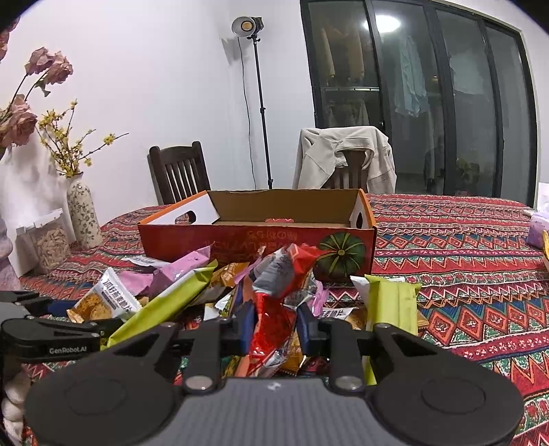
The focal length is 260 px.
**Question:** At what distance from the camera does the spot at 347,276 appear (m)? Number only.
**Answer:** 0.290

**Question:** What's the distance to the spot at 393,365 from the camera position (m)? Number only.
**Answer:** 0.062

**Question:** Of the spot at 415,213 and the spot at 344,43, which lies nearer to the camera?
**Answer:** spot at 415,213

